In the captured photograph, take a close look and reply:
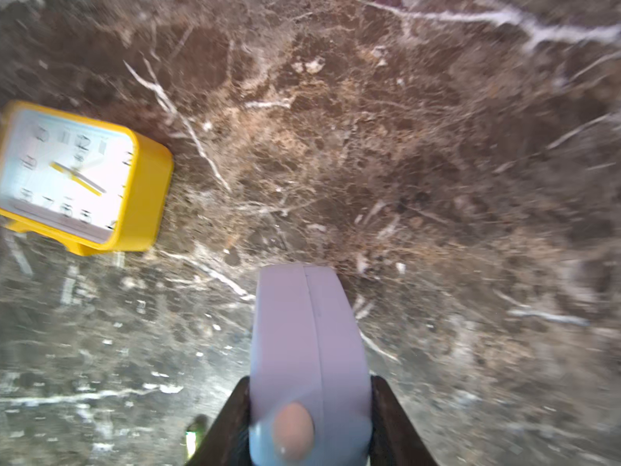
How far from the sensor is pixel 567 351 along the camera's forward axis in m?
0.189

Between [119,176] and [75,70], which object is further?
[75,70]

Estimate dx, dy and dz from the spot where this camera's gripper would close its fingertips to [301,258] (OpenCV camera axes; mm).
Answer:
(-7, -32, 131)

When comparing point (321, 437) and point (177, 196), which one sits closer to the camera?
point (321, 437)

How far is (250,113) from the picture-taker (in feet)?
0.788

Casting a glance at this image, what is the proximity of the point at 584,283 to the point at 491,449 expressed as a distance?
0.134 metres

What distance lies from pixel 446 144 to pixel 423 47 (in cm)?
7.7

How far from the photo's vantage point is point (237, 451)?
0.069 metres

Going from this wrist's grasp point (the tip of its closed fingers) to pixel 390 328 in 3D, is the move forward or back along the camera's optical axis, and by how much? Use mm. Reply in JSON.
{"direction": "forward", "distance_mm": 116}

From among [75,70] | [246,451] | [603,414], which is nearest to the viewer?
[246,451]

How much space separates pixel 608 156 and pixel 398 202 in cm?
14.9

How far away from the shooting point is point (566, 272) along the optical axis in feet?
0.630

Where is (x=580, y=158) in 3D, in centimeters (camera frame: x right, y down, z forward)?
(19.9, -5.1, 19.5)

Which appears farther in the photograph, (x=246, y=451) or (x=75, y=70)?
(x=75, y=70)

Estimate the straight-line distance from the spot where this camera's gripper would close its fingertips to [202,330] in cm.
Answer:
17.6

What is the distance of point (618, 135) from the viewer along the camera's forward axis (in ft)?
0.629

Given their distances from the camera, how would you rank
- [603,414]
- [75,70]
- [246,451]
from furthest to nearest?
1. [75,70]
2. [603,414]
3. [246,451]

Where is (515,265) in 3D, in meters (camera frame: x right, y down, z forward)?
(0.155, 0.023, 0.198)

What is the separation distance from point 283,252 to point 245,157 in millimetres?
88

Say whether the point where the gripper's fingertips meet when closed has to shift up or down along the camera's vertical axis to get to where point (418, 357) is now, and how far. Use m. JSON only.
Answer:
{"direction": "down", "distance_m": 0.039}

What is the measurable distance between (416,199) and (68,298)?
348 mm

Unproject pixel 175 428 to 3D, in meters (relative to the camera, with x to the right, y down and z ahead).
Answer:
(-0.125, 0.169, 0.236)

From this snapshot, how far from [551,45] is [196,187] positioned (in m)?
0.307

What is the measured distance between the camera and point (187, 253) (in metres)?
0.243

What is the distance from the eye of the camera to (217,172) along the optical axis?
0.242 m

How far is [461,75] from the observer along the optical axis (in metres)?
0.212

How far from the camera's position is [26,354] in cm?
26.8
